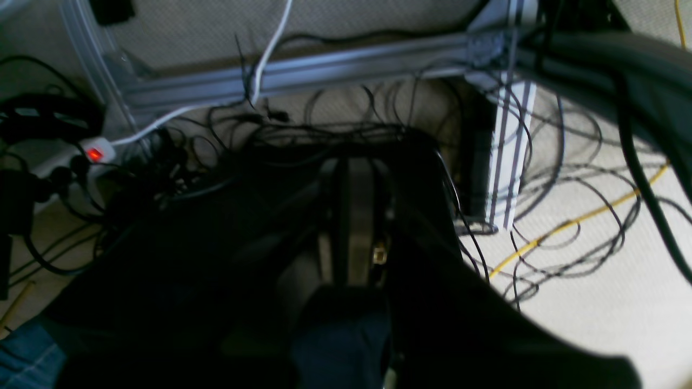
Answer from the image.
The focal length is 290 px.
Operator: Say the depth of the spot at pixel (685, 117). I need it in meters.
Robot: 0.174m
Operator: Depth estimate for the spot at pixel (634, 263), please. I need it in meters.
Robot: 0.686m
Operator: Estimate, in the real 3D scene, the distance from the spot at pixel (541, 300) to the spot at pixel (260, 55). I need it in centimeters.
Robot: 91.6cm
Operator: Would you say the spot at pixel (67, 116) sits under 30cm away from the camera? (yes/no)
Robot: no
